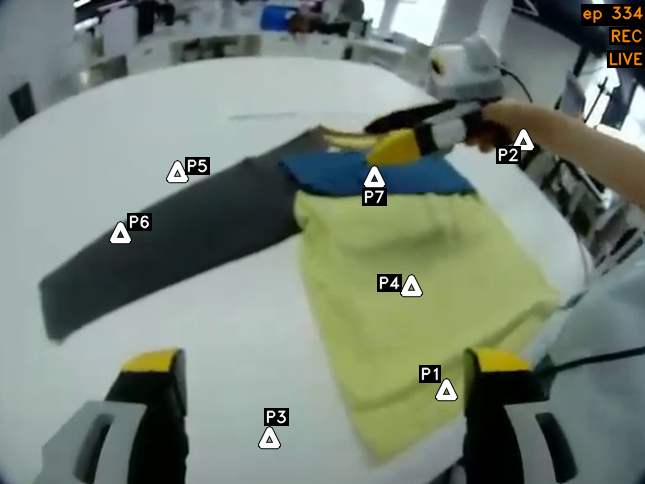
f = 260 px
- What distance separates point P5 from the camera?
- approx. 301 mm
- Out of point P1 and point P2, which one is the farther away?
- point P2
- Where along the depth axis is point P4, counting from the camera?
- approx. 248 mm
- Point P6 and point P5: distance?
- approx. 120 mm
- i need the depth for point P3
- approx. 144 mm
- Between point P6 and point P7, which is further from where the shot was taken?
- point P7
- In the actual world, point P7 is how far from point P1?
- approx. 284 mm
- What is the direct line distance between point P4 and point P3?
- approx. 191 mm
